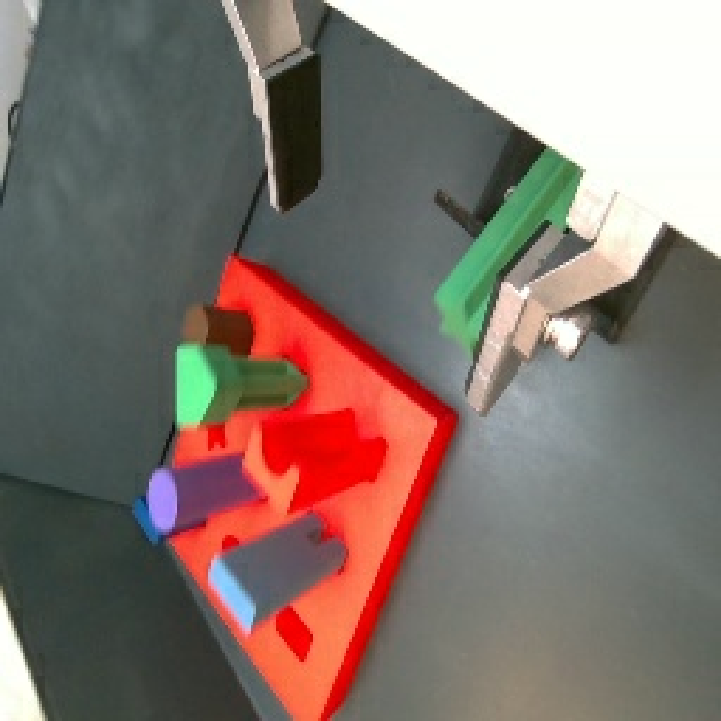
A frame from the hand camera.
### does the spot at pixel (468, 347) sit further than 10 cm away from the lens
yes

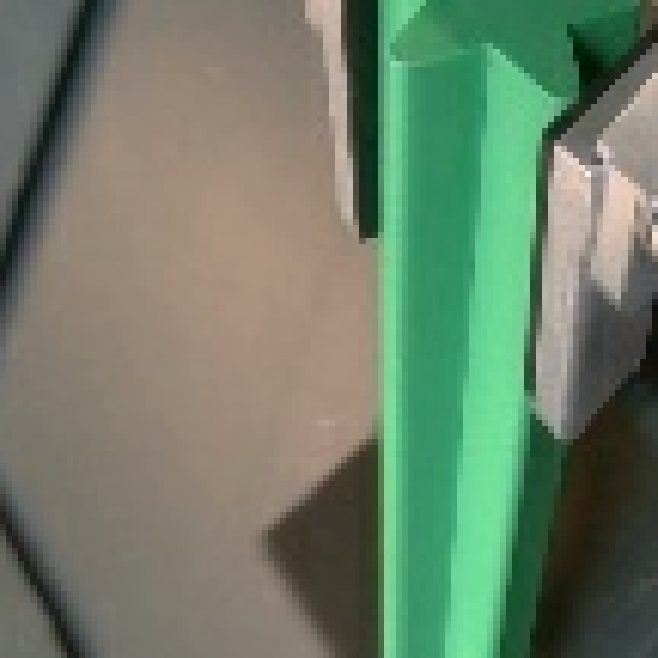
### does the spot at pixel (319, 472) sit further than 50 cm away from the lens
no

